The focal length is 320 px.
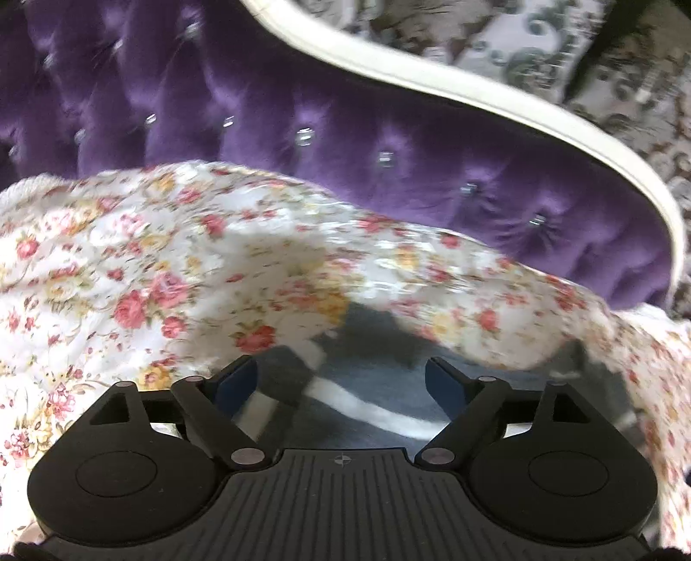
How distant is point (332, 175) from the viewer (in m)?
0.332

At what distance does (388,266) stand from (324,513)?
23.2 centimetres

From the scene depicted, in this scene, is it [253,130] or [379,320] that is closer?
[379,320]

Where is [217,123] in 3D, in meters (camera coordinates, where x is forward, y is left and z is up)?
(0.299, 0.134, 0.180)

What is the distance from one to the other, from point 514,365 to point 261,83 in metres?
0.356

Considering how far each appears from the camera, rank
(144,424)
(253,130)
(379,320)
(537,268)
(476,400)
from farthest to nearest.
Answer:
(537,268) → (253,130) → (379,320) → (476,400) → (144,424)

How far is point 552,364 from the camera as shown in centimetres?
23.4

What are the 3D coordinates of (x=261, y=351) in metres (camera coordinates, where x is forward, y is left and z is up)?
(0.171, 0.044, -0.034)

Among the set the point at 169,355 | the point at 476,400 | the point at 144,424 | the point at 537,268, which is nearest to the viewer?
the point at 144,424

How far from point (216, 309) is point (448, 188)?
258mm

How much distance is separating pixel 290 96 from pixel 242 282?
0.695 feet

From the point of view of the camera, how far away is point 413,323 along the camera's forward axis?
0.223 metres

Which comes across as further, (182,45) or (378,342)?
(182,45)

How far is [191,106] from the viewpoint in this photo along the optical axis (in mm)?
282

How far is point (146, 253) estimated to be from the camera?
0.675 ft

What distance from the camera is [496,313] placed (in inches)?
10.10

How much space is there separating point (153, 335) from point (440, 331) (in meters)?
0.193

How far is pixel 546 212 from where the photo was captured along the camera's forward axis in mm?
305

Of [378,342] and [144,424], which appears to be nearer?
[144,424]

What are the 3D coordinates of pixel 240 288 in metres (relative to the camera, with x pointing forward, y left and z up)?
(0.205, 0.066, 0.000)

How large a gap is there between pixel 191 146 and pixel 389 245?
0.803 feet

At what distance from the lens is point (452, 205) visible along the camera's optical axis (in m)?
0.326

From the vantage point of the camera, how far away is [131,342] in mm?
156
